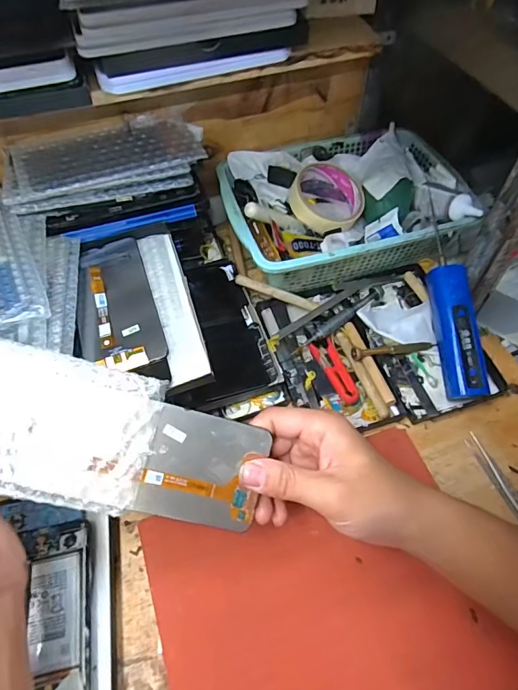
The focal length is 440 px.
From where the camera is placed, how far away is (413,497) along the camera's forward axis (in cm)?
29.4

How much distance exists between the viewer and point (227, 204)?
0.488 metres

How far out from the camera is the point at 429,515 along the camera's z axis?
0.955 feet

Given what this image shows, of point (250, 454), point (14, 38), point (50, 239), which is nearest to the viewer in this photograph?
point (250, 454)

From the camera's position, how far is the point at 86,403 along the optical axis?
282 mm

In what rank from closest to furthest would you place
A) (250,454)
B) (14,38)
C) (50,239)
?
1. (250,454)
2. (14,38)
3. (50,239)

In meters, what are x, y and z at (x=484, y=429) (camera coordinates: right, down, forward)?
(0.213, 0.080, 0.417)

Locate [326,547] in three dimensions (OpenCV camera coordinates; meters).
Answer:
(0.055, 0.166, 0.360)

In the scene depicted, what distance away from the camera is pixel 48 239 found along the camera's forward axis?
416 mm

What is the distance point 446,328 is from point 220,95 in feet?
1.100

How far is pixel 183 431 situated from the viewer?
0.295 metres

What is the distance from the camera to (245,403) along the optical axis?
0.437 m

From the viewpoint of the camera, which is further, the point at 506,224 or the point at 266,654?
the point at 506,224

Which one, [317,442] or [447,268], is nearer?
[317,442]

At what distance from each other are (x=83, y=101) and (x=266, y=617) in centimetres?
44.0

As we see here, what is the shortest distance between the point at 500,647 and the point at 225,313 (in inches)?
14.21

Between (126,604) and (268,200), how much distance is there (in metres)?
0.424

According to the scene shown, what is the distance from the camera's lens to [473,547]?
293 mm

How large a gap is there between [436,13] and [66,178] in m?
0.382

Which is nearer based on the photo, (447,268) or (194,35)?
(194,35)

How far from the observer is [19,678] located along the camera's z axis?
25.4 centimetres

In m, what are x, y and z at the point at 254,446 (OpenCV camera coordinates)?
(-0.003, 0.071, 0.307)

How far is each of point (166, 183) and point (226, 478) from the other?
0.296 meters
